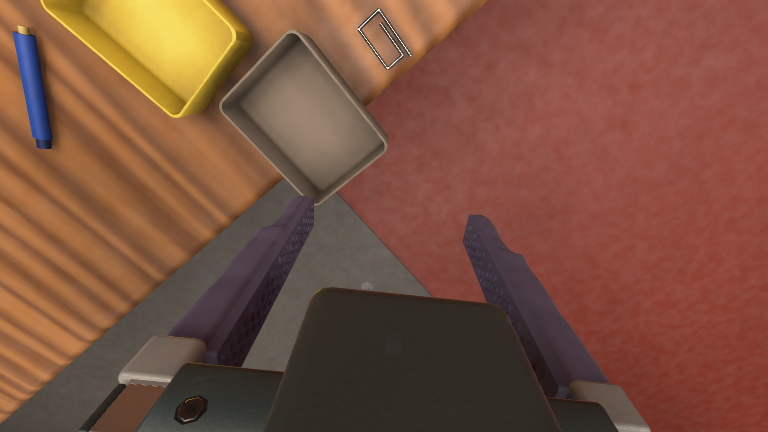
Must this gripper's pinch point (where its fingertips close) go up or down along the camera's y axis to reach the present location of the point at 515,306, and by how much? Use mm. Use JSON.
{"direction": "down", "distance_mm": 27}

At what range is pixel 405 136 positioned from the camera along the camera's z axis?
43.66 inches

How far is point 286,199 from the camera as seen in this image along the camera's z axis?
1.215 m

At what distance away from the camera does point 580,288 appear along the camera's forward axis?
136.2 centimetres

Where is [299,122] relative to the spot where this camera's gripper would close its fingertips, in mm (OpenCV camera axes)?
(-98, -107, 185)

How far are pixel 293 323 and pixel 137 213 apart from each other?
1.191 m

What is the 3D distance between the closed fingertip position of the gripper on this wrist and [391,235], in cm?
111.2

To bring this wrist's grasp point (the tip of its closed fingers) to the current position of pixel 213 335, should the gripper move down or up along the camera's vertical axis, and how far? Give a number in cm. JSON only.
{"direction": "down", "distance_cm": 2.8}

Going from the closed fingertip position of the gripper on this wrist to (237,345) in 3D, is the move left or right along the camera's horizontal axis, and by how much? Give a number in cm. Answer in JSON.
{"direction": "left", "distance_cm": 4.3}

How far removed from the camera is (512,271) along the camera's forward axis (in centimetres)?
11.8

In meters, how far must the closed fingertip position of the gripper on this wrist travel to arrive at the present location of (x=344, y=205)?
1.063

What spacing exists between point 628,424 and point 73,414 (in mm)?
2783

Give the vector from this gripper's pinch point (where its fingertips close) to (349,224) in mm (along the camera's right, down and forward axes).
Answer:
(-140, 32, 1085)

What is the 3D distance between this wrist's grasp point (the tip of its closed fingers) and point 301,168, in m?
0.237

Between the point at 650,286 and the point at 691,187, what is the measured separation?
44.8 centimetres

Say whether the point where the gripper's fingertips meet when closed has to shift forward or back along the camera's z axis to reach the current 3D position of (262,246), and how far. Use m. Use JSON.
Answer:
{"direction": "back", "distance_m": 0.053}

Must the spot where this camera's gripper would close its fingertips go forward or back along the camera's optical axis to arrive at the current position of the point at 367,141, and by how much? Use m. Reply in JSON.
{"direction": "forward", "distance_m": 0.192}

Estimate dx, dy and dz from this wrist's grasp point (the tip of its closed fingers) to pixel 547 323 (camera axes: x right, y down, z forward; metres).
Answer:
(0.045, 0.030, -0.075)

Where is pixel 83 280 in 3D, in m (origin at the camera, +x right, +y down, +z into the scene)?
(-0.439, 0.094, 0.460)

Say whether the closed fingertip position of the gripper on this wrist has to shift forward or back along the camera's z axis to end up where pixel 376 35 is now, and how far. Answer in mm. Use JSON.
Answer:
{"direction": "forward", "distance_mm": 149}
